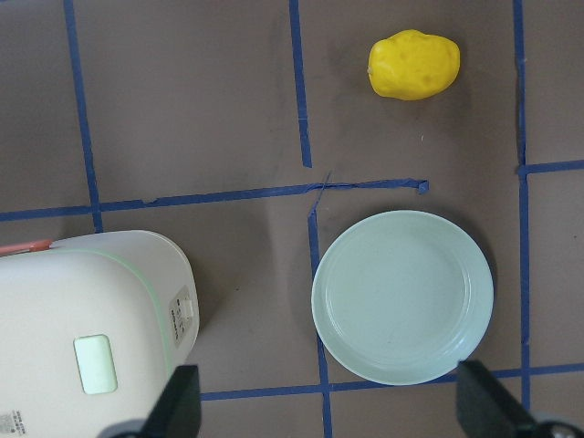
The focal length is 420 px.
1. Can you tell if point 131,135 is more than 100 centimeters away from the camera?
No.
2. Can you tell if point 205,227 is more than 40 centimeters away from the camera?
Yes.
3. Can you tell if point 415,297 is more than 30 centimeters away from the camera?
Yes.
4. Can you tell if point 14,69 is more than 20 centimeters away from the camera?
Yes.
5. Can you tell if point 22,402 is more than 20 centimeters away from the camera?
Yes.
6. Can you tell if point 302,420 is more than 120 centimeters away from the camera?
No.
